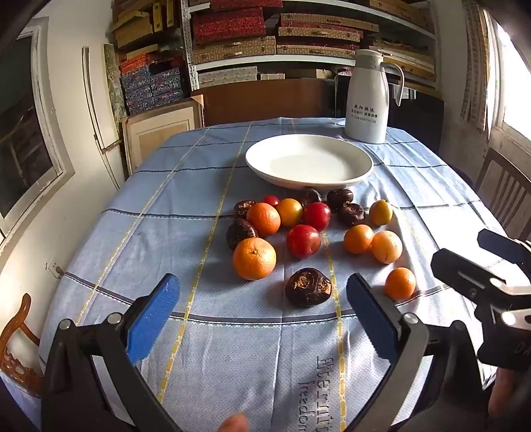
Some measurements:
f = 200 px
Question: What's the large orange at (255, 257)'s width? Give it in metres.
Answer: Somewhere near 0.045 m.

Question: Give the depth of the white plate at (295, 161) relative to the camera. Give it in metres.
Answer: It's roughly 0.428 m from the lens.

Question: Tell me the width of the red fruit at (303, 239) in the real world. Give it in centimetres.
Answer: It measures about 4.0 cm.

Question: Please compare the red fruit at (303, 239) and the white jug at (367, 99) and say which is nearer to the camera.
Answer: The red fruit, it seems.

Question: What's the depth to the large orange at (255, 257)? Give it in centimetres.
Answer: 20.5 cm.

